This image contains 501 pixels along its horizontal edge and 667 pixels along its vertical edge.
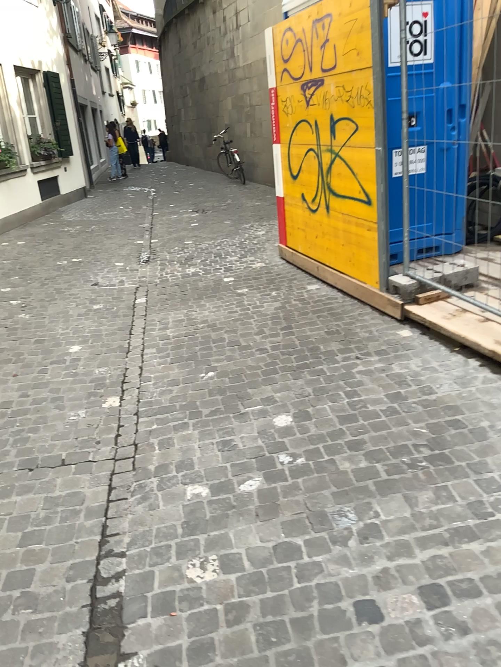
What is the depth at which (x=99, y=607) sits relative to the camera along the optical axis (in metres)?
1.85

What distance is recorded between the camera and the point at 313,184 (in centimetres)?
478

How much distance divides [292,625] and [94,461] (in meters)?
1.32

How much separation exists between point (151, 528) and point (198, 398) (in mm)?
1045

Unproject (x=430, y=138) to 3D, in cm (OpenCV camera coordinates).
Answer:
(147, -153, 451)

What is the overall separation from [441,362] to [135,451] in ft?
5.86

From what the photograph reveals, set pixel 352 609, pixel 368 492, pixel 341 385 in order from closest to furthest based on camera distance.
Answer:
pixel 352 609 → pixel 368 492 → pixel 341 385

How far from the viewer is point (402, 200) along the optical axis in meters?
4.64

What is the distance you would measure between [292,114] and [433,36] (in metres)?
1.29

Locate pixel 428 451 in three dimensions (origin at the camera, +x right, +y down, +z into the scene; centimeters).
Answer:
(78, 55, 244)

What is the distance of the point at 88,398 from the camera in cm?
324

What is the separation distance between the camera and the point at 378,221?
3.92 m

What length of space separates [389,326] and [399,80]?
1.93m

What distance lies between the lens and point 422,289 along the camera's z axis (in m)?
3.90

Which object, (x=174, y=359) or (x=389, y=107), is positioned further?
(x=389, y=107)

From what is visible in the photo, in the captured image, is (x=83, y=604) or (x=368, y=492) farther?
(x=368, y=492)

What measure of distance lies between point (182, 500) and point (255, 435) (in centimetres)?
55

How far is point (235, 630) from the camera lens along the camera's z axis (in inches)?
66.9

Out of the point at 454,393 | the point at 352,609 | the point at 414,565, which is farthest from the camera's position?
the point at 454,393

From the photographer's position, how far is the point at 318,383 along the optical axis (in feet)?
10.3

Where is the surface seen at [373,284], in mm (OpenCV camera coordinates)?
(921, -314, 4129)

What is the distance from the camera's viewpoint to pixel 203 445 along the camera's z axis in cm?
269

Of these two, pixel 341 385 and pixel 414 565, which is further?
pixel 341 385
